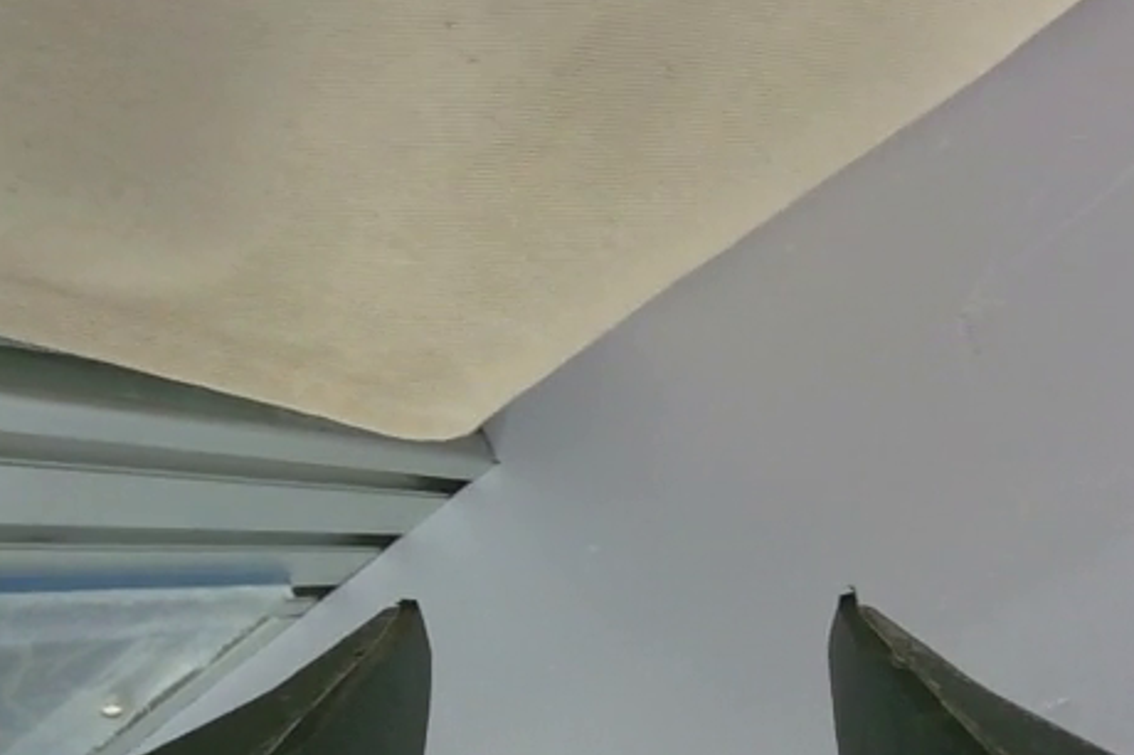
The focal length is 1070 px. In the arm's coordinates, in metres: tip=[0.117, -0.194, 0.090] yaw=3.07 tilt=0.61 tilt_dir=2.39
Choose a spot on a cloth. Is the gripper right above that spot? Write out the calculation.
Cloth: pixel (292, 156)
Going straight down, the gripper lands at: (382, 179)
Gap right in the picture ≈ -0.011 m
Gap up in the picture ≈ 0.013 m
Picture right, in the arm's axes = (cos(yaw), sin(yaw)) = (cos(3.07), sin(3.07)) = (-0.997, 0.072)
Picture up, in the arm's axes = (-sin(yaw), cos(yaw)) = (-0.072, -0.997)
Move = gap right · picture right + gap up · picture up = -0.011 · (-0.997, 0.072) + 0.013 · (-0.072, -0.997) = (0.010, -0.014) m
Goal = tip + move = (0.117, -0.194) + (0.010, -0.014) = (0.127, -0.208) m
Length of the move = √(0.010² + (-0.014)²) = 0.017 m
Lined up (within 0.02 m)? 0.017 < 0.02, so yes
